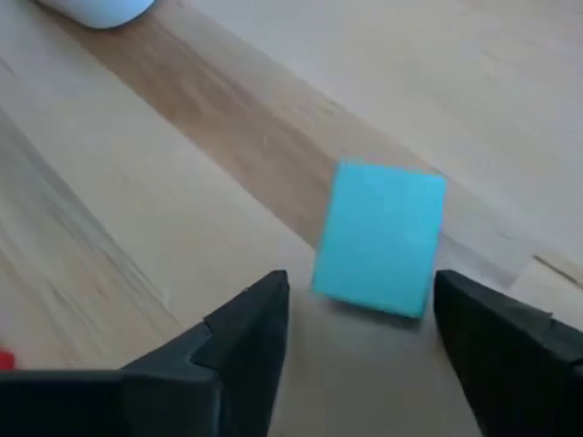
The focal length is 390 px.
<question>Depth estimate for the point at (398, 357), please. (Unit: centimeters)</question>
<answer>Approximately 10.4 cm.</answer>
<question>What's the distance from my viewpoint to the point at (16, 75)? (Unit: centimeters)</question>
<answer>Roughly 18.7 cm from the viewpoint.</answer>
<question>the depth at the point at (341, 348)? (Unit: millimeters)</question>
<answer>Approximately 109 mm.</answer>
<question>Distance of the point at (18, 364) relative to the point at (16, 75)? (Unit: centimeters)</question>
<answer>Looks like 12.6 cm.</answer>
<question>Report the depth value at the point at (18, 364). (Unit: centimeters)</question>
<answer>Depth: 13.9 cm.</answer>
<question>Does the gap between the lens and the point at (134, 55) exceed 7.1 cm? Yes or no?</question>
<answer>Yes.</answer>
